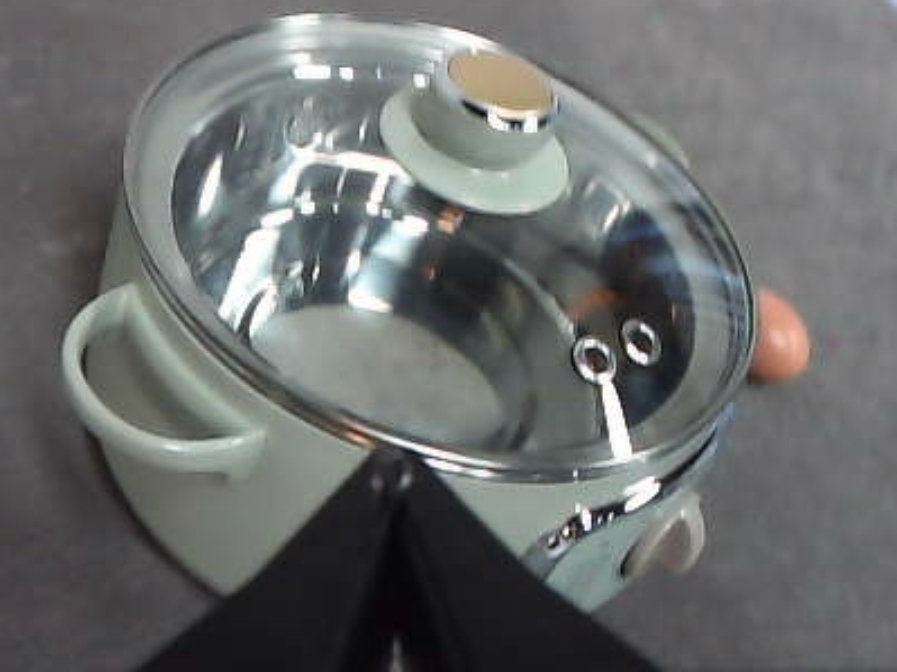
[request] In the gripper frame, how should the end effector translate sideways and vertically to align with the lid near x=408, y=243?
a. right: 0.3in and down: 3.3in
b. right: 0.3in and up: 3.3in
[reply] a.
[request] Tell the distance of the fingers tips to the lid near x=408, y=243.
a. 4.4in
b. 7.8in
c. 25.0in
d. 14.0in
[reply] d.
